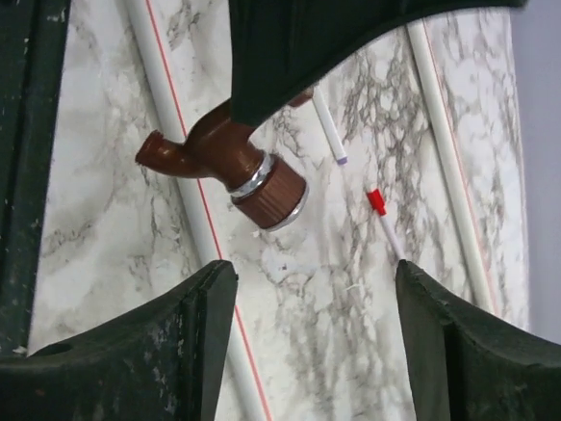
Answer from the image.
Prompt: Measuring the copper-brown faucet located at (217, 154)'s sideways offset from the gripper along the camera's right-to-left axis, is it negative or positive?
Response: positive

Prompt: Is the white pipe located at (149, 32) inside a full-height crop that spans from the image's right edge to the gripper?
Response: no

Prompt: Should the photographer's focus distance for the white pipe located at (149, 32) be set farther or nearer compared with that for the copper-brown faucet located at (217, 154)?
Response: farther

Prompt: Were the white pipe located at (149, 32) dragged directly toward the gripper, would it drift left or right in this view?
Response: right

